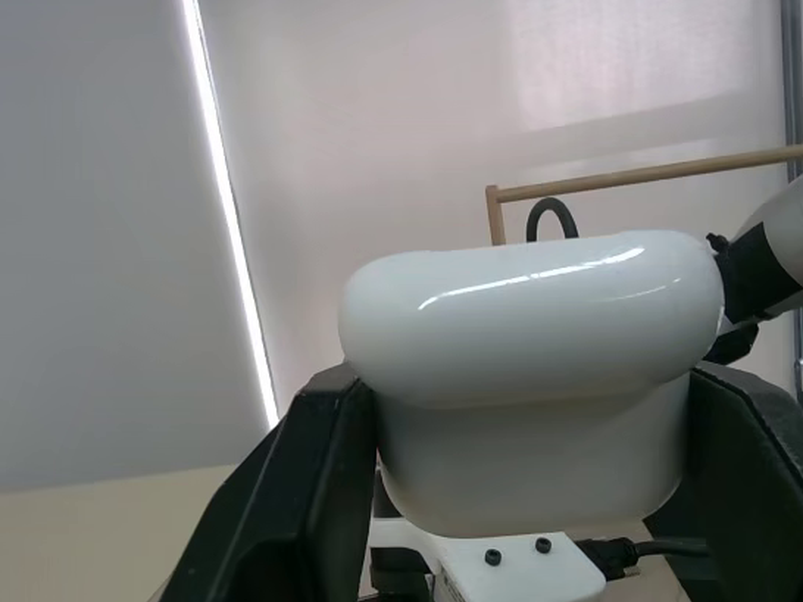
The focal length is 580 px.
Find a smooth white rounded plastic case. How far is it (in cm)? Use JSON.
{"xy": [524, 367], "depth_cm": 7.8}
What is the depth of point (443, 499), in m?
0.10
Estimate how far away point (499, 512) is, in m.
0.10
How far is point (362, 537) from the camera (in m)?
0.08
